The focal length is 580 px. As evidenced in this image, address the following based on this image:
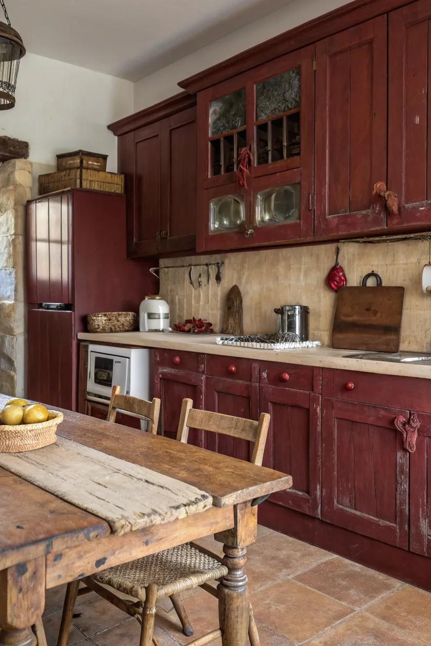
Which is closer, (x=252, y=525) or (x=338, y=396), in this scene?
(x=252, y=525)

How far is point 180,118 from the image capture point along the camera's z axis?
415cm

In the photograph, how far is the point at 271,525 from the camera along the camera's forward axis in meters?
3.13

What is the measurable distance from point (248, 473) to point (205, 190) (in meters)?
2.50

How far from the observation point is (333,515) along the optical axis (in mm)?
2762

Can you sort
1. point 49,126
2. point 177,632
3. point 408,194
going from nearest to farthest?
1. point 177,632
2. point 408,194
3. point 49,126

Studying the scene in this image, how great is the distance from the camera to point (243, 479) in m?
1.50

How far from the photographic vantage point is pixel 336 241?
3404 millimetres

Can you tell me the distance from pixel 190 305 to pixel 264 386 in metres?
1.56

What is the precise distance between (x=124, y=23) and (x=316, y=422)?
2972mm

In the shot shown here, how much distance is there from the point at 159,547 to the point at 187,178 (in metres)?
3.19

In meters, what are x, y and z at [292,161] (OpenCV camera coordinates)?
(0.42, -0.88, 3.17)

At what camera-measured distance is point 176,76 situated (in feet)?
14.9

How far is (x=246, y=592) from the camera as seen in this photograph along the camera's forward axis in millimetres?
1518

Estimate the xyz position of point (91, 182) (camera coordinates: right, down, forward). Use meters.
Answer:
(-0.94, -1.06, 4.36)

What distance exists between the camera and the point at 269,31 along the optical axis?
379 cm

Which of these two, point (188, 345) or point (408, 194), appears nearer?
point (408, 194)

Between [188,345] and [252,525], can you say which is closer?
[252,525]

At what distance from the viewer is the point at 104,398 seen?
392 centimetres

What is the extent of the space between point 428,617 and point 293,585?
0.54 metres

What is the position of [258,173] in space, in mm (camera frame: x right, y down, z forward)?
(249, -859, 3349)

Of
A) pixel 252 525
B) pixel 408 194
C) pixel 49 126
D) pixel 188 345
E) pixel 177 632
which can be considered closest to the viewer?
pixel 252 525

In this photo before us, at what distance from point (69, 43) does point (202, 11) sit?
1.11 metres
